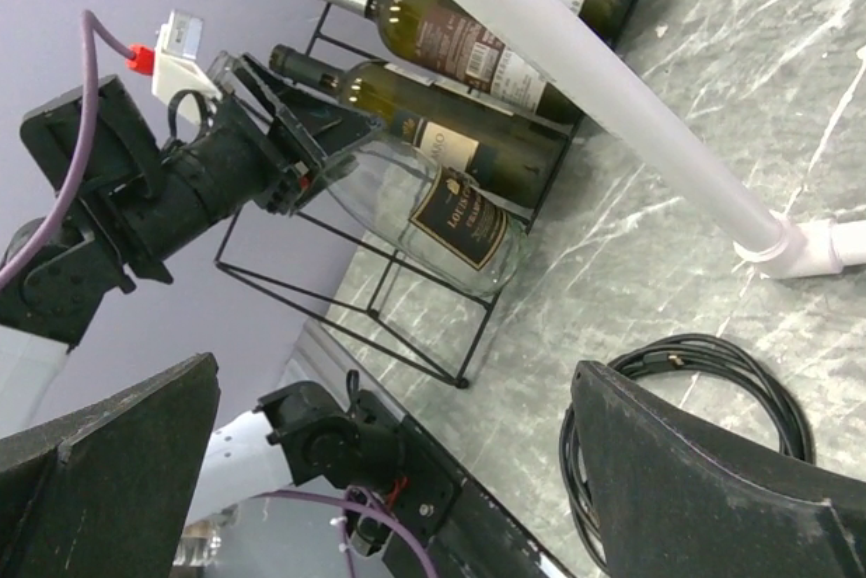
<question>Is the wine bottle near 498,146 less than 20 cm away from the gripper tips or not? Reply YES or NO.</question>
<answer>NO</answer>
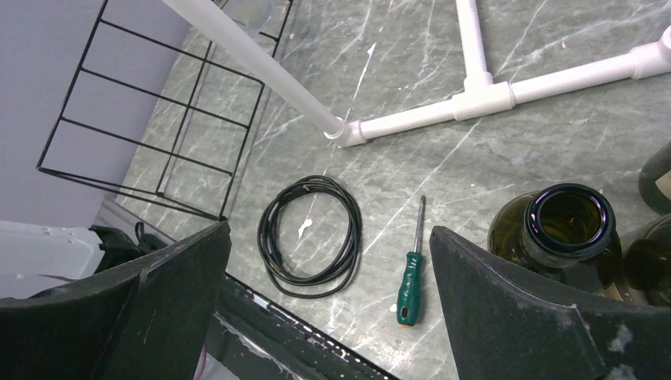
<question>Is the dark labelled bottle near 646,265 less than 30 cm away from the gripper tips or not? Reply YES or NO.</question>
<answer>YES</answer>
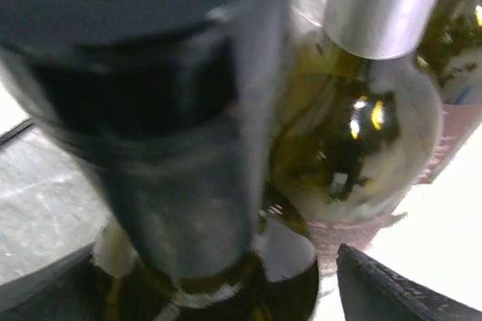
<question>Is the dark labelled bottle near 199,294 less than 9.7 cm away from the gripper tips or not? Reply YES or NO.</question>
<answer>YES</answer>
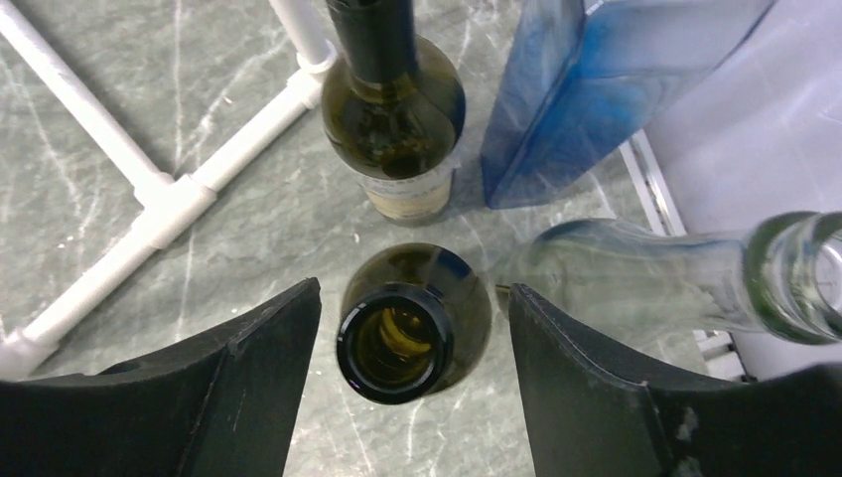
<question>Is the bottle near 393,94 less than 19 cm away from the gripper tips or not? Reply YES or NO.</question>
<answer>YES</answer>
